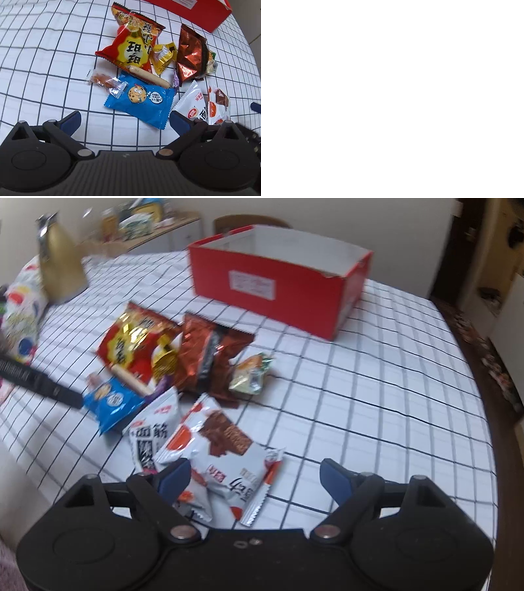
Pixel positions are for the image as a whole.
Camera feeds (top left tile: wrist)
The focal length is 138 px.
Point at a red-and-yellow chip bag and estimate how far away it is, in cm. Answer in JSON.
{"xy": [133, 44], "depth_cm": 19.8}
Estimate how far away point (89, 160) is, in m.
0.054
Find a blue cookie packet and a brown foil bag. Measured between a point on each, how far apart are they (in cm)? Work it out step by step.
Blue cookie packet: pixel (142, 101), depth ≈ 19.1 cm
Brown foil bag: pixel (191, 55), depth ≈ 21.8 cm
Gap across the image ≈ 11.7 cm
Depth gap = 21.8 − 19.1 = 2.7 cm
Distance = √(gap across the image² + depth gap²) = √(11.7² + 2.7²) = 12.0 cm
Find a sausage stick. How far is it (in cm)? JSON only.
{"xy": [149, 76], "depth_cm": 21.5}
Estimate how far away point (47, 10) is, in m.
0.249
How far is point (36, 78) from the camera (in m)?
0.194
